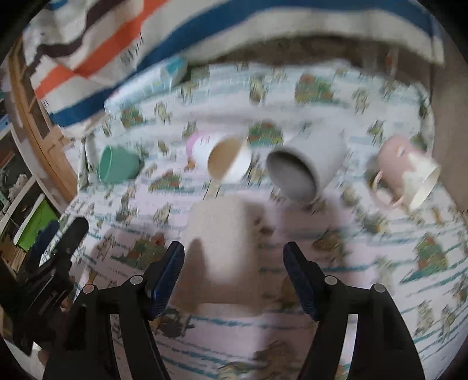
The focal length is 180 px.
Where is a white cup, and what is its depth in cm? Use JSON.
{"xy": [225, 155], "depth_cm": 29.8}
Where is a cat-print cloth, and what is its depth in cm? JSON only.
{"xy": [254, 93], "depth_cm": 27.5}
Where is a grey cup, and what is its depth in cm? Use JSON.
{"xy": [311, 153], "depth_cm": 17.8}
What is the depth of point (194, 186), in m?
0.302
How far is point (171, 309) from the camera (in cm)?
15.9
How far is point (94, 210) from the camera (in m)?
0.333
